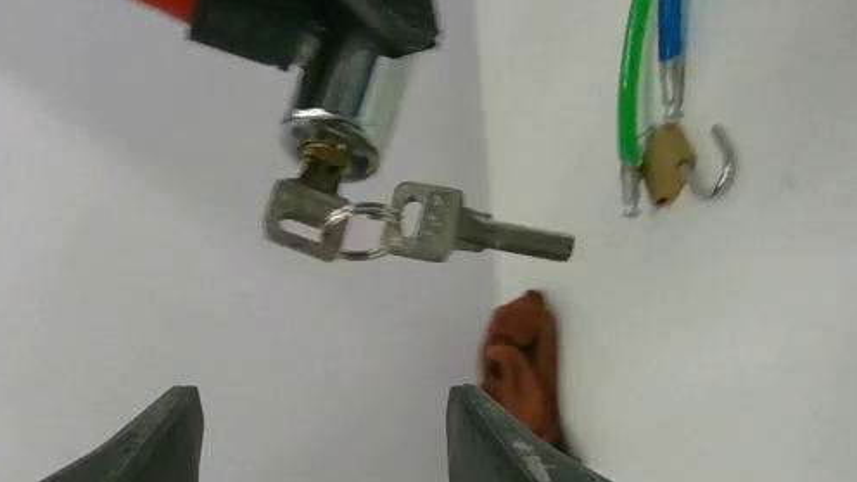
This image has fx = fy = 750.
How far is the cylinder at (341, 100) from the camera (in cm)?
16.7
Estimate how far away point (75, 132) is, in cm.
76.2
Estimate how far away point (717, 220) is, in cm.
38.0
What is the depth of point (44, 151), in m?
0.752
